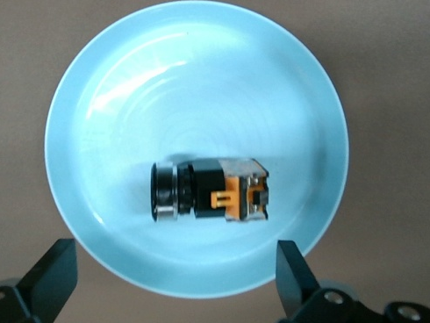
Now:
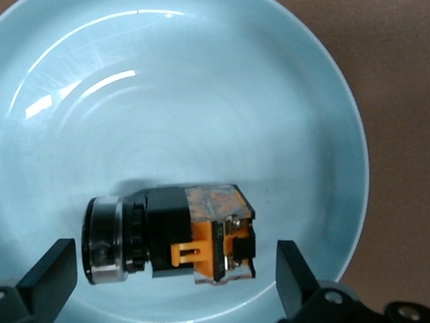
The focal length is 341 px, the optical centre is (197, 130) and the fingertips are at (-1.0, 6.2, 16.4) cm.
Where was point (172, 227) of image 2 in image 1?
[212, 180]
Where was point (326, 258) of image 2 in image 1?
[317, 214]
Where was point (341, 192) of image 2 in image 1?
[329, 168]
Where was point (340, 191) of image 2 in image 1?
[328, 167]
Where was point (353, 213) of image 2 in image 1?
[337, 183]
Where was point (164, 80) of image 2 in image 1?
[204, 82]
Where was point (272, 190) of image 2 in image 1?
[280, 163]
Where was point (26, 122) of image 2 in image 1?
[103, 110]
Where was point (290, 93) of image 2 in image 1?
[295, 95]
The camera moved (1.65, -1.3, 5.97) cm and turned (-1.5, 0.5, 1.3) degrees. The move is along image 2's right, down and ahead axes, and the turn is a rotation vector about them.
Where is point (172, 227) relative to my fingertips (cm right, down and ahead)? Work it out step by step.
Same point in image 1: (212, 180)
Lens distortion: small
Corrected for the turn = (212, 180) rotated by (1.5, -0.5, -1.3) degrees = (210, 171)
Shift in y = 171 - 227 = -56 px
Pixels from centre = 171 - 130 = 41 px
Depth = (focal length * move down - pixels from centre * move ahead) / shift = (341 * (-1.3) - 41 * 5.97) / (-56) = (-443.3 - 244.77) / (-56) = -688.07 / (-56) = 12.3 cm
Right of the camera = (x - centre x) * depth / focal length = (172 - 197) * 12.3 / 341 = -0.9 cm
Down from the camera = (y - centre y) * depth / focal length = (227 - 130) * 12.3 / 341 = 3.5 cm
Offset = (right, down, depth) - fingertips = (-0.9, 3.5, 12.3) - (-1.0, 6.2, 16.4) = (0.1, -2.7, -4.1) cm
Between the fingers? no
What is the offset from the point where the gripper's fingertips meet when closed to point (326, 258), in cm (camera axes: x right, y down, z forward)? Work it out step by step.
Same point in image 1: (317, 214)
Lens distortion: small
Corrected for the turn = (317, 214) rotated by (1.5, -0.5, -1.3) degrees = (315, 202)
Shift in y = 202 - 258 = -56 px
Pixels from centre = 202 - 130 = 72 px
Depth = (focal length * move down - pixels from centre * move ahead) / shift = (341 * (-1.3) - 72 * 5.97) / (-56) = (-443.3 - 429.84) / (-56) = -873.14 / (-56) = 15.6 cm
Right of the camera = (x - centre x) * depth / focal length = (326 - 197) * 15.6 / 341 = 5.9 cm
Down from the camera = (y - centre y) * depth / focal length = (258 - 130) * 15.6 / 341 = 5.9 cm
Offset = (right, down, depth) - fingertips = (5.9, 5.9, 15.6) - (-1.0, 6.2, 16.4) = (6.9, -0.3, -0.8) cm
Between the fingers? no
